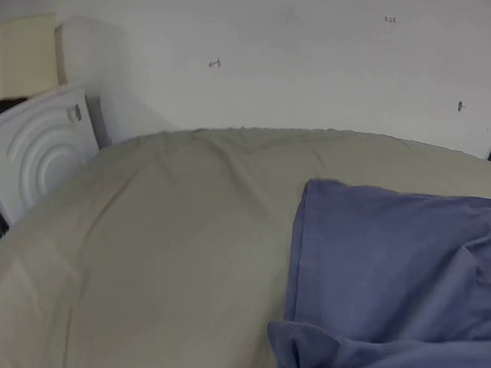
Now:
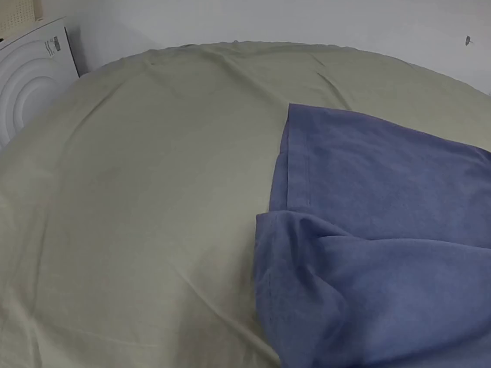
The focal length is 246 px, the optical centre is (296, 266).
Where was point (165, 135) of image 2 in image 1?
[172, 250]
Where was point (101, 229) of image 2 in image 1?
[117, 343]
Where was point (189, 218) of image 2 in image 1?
[193, 347]
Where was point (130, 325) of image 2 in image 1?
out of view
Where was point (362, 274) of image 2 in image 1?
out of view
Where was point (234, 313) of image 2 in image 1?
out of view
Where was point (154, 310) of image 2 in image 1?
out of view
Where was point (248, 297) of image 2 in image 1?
out of view
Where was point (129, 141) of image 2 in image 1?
[140, 250]
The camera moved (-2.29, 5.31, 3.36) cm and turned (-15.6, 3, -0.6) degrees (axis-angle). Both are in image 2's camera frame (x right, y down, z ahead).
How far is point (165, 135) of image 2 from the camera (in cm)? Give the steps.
In image 1: (172, 250)
Lens distortion: too large to triangulate
Depth by eye ≈ 23.8 cm
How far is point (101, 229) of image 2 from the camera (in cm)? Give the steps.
In image 1: (117, 343)
Lens distortion: too large to triangulate
Depth by eye ≈ 17.0 cm
